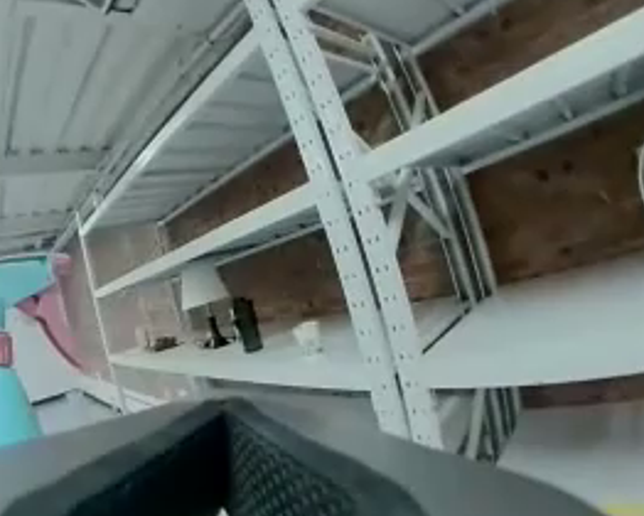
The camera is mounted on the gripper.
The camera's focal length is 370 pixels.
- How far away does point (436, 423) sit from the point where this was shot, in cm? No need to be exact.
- 77 cm
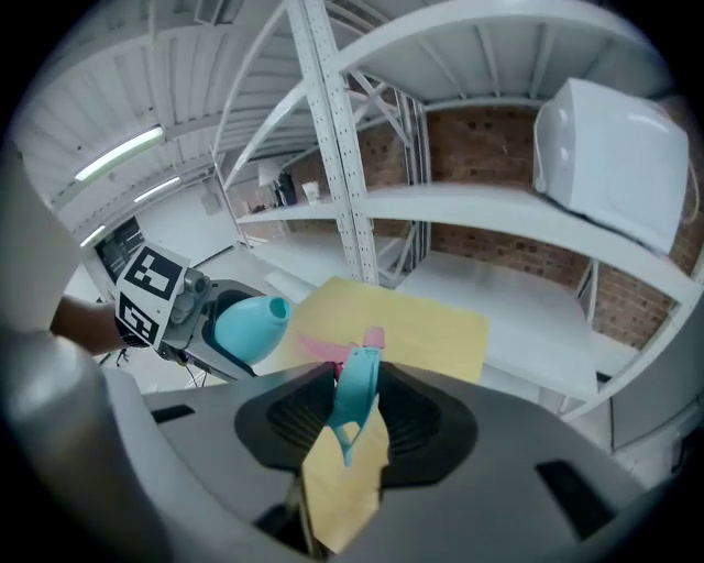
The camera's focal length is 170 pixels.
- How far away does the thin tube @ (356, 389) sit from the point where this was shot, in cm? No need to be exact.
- 10 cm
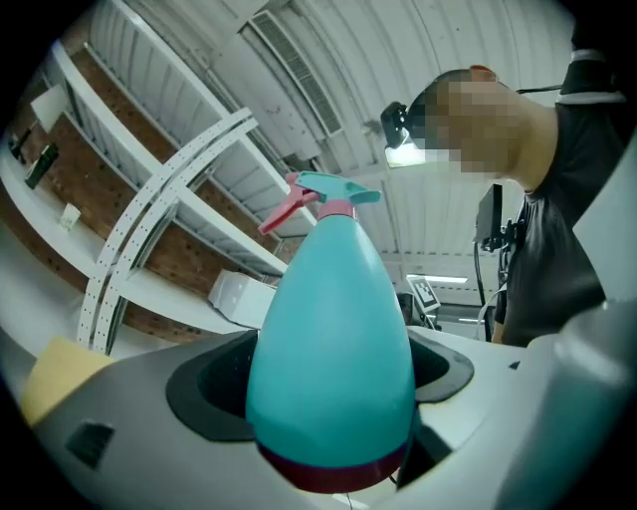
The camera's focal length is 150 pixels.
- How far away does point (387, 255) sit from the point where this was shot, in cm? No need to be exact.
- 305 cm
